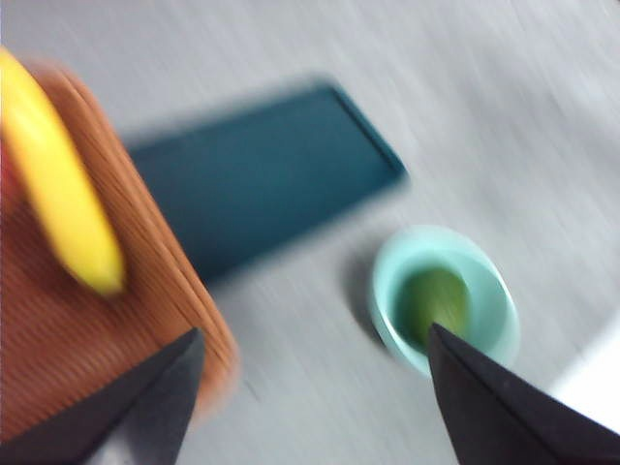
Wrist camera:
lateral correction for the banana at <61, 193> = left
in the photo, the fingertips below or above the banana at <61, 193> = below
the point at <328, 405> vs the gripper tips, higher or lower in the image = lower
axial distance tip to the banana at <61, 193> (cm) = 20
